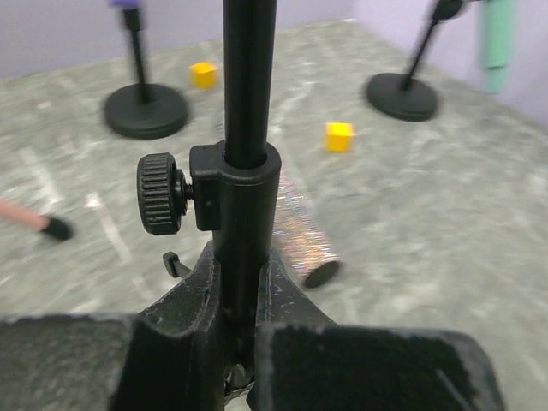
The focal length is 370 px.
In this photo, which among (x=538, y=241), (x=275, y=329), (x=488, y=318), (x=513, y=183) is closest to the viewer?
(x=275, y=329)

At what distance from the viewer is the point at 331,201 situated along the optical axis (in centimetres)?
39.6

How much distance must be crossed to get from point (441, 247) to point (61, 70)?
0.551 meters

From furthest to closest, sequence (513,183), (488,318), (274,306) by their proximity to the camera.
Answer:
(513,183) > (488,318) > (274,306)

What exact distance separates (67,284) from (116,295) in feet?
0.141

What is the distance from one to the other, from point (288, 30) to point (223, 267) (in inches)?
27.45

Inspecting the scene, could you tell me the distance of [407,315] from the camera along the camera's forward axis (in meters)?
0.311

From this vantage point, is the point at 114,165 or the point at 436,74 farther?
the point at 436,74

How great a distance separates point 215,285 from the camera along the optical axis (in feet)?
0.321

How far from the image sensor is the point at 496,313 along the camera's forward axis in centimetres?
32.2

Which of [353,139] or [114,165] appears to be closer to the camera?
[114,165]

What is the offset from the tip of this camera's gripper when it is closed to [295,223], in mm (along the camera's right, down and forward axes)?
(29, -3, 176)

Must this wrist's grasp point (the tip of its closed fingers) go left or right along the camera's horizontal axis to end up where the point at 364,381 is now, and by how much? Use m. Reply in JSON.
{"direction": "right", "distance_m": 0.018}

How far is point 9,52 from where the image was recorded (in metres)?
0.481

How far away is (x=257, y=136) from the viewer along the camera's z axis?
0.087 meters

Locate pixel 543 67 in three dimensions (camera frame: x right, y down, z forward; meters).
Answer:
(0.407, -0.209, 0.566)

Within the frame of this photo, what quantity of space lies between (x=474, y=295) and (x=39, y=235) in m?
0.394

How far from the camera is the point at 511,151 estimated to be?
19.72 inches

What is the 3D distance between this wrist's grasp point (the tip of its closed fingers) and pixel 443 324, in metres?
0.234

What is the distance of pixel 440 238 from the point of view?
0.376 m

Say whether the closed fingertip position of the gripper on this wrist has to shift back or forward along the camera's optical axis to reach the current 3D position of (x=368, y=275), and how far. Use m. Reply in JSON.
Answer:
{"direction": "forward", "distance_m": 0.186}

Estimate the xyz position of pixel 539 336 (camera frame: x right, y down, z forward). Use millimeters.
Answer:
(222, 110, 311)

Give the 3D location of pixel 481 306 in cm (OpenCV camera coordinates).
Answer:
(18.2, 8.8, 32.6)

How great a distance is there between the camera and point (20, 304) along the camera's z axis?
0.912 ft

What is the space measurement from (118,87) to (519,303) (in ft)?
1.743

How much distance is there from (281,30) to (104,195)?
0.506m

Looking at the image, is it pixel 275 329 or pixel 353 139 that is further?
pixel 353 139
